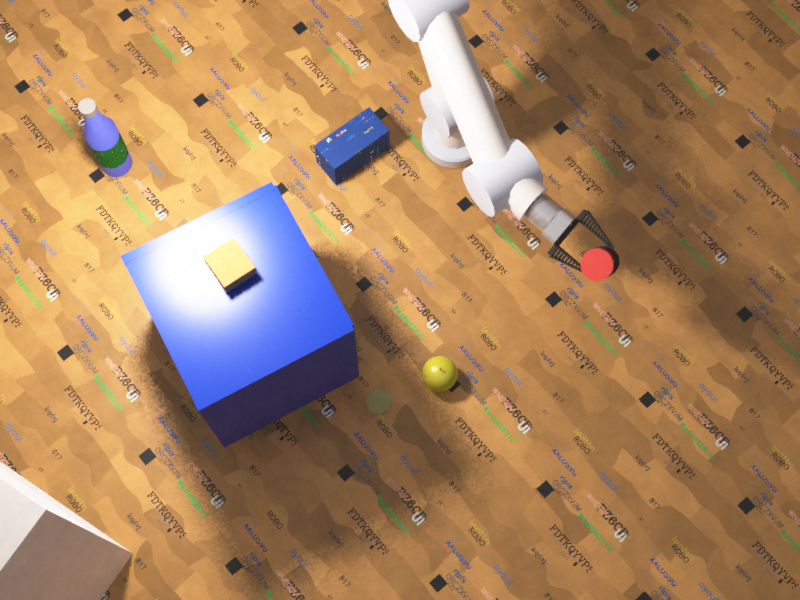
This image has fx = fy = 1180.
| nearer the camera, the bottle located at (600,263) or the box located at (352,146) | the bottle |
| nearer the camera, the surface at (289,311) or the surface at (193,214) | the surface at (289,311) |
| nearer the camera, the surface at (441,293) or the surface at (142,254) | the surface at (142,254) |
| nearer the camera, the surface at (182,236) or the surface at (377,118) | the surface at (182,236) |
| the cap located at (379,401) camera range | 209 centimetres |
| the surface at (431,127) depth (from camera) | 223 centimetres |
